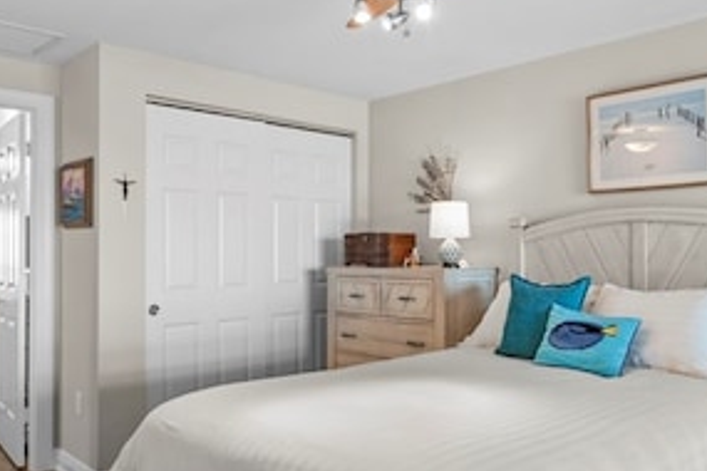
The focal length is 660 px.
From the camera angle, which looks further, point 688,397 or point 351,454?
point 688,397

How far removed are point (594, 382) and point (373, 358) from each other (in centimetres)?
183

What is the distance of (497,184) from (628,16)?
1306 millimetres

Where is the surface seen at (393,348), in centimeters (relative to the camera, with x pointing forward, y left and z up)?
(386, -26, -67)

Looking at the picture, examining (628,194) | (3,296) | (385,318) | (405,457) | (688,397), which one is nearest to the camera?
(405,457)

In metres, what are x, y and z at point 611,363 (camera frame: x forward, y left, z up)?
(2.46, -1.03, -0.51)

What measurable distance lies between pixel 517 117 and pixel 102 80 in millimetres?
2313

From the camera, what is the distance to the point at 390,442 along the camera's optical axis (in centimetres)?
166

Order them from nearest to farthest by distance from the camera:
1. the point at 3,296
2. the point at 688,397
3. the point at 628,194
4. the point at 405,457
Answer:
the point at 405,457
the point at 688,397
the point at 628,194
the point at 3,296

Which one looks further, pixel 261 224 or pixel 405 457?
pixel 261 224

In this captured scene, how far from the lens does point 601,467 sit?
1.52m

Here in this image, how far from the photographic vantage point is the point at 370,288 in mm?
4017

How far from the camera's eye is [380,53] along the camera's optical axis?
3847 mm

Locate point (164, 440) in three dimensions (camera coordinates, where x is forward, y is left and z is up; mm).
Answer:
(2102, 546, -623)

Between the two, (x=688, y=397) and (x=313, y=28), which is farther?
(x=313, y=28)

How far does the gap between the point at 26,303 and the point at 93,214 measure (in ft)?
2.94

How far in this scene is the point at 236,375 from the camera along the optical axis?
4352 millimetres

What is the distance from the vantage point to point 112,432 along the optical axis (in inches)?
150

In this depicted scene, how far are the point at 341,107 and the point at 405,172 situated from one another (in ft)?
2.24

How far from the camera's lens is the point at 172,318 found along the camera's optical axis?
4.09 meters

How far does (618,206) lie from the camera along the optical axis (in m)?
3.33

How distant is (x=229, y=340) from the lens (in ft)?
14.2

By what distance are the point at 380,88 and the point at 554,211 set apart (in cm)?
161
